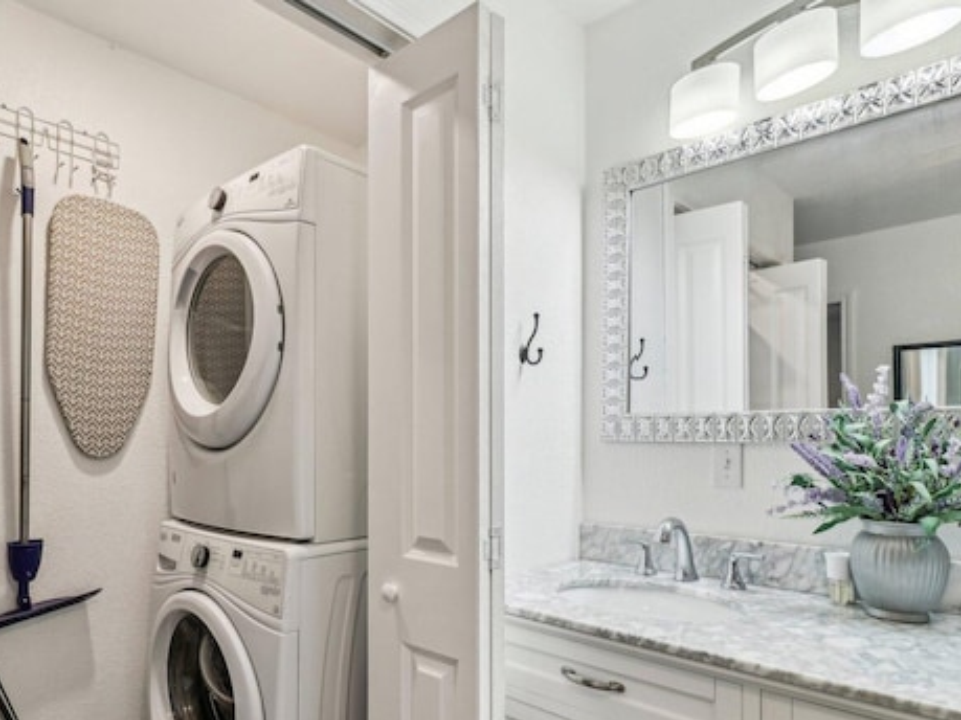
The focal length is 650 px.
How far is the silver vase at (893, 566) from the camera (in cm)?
139.2
